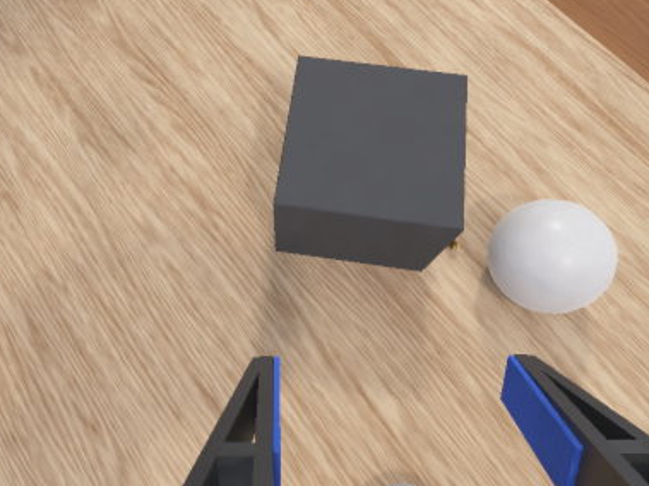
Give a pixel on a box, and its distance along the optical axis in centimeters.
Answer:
(372, 163), 26.1 centimeters

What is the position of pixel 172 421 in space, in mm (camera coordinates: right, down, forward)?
(-91, 105, 290)

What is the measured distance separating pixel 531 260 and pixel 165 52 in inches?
11.67

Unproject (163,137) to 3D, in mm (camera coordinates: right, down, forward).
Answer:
(-117, -77, 347)

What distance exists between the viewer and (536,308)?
296mm

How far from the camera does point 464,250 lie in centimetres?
33.9

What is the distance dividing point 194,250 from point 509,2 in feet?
1.045

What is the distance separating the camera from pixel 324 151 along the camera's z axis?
261 mm

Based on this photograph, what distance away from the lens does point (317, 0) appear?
395 mm

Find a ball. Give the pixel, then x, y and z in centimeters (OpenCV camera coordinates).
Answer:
(552, 255), at (11.8, 0.6, 27.4)

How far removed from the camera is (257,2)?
15.37 inches

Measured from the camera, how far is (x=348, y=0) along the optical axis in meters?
0.397

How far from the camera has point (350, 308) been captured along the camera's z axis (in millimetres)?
320

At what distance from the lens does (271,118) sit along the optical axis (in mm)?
358
